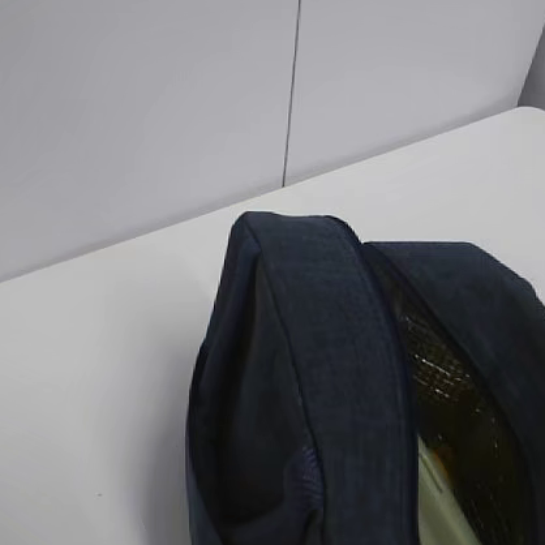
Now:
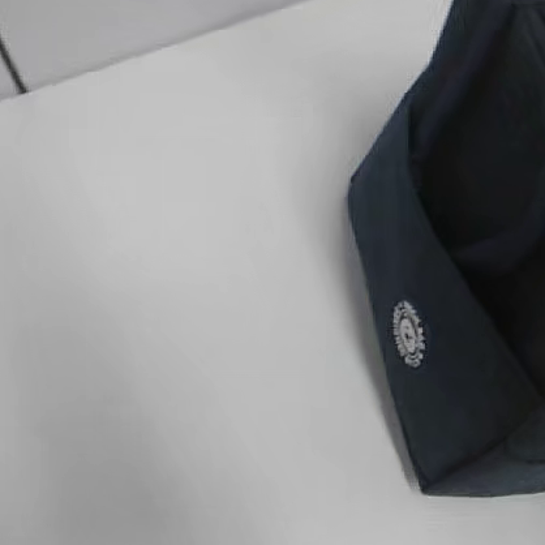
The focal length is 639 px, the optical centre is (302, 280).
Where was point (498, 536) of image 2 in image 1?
out of view
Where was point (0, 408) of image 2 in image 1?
out of view
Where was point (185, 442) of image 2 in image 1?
out of view
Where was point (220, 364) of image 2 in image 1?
out of view
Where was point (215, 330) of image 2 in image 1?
out of view
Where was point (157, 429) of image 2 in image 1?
out of view
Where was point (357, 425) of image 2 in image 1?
out of view
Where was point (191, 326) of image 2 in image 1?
out of view
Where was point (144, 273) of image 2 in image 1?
out of view
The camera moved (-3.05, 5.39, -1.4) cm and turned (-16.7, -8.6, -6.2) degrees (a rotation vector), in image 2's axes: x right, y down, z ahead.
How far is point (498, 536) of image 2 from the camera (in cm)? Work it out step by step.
In image 1: out of view, so can't triangulate
Estimated depth ~ 29.9 cm
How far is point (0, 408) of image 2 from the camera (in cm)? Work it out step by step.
In image 1: out of view, so can't triangulate
Estimated depth ~ 32.1 cm
